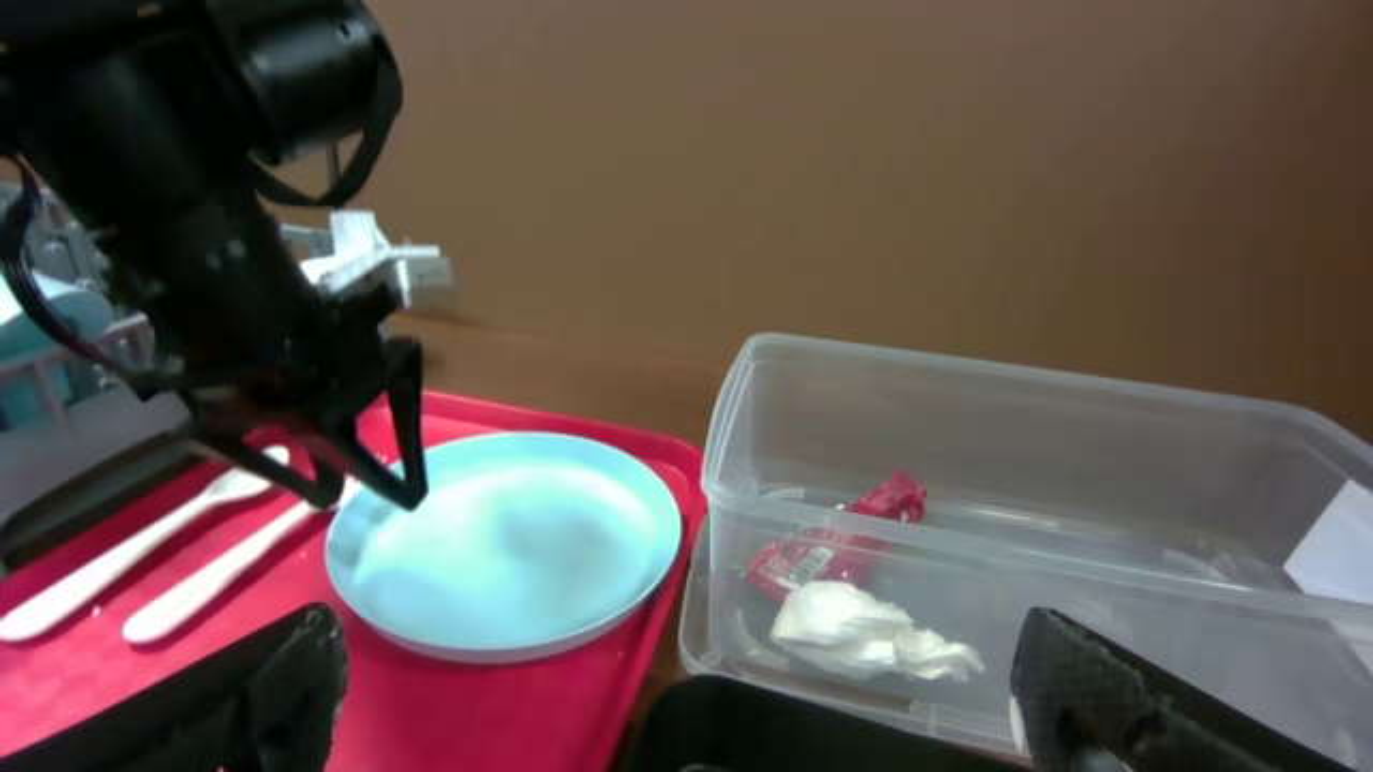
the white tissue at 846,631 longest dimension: 7.1 centimetres.
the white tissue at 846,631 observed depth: 29.5 centimetres.
